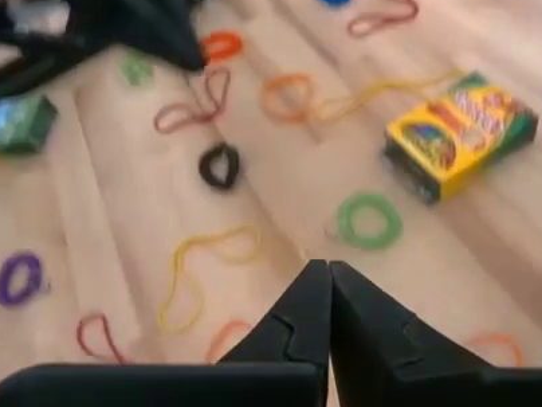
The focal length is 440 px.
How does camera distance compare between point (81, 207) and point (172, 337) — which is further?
point (81, 207)

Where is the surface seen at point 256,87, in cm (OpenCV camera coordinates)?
(-1.5, -12.6, 47.3)

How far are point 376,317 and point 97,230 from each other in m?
0.403

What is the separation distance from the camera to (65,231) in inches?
17.41

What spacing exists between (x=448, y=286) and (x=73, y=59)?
1.803ft

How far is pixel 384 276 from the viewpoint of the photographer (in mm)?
322

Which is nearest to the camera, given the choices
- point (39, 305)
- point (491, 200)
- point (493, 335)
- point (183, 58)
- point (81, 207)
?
point (183, 58)

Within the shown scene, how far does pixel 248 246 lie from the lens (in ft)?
1.217

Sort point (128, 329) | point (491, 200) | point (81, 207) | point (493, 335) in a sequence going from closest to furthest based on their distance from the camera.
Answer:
point (493, 335) < point (491, 200) < point (128, 329) < point (81, 207)

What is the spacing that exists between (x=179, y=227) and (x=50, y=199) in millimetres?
168

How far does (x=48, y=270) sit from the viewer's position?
421 millimetres

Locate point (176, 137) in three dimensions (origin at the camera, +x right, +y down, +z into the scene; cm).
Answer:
(-10.0, -7.0, 46.8)

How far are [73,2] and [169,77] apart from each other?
0.287 meters

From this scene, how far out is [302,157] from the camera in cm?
40.4

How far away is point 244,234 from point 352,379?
30.2 centimetres

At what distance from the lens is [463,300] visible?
29.6 centimetres

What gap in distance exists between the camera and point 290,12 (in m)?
0.528

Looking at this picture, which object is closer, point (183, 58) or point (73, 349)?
point (183, 58)

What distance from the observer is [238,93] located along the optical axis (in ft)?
1.567

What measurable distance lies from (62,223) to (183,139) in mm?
149

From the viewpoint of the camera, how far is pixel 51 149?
519 mm

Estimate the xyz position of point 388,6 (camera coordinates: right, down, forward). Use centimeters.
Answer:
(13.4, -22.4, 48.4)

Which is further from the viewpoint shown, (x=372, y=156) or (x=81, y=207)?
(x=81, y=207)
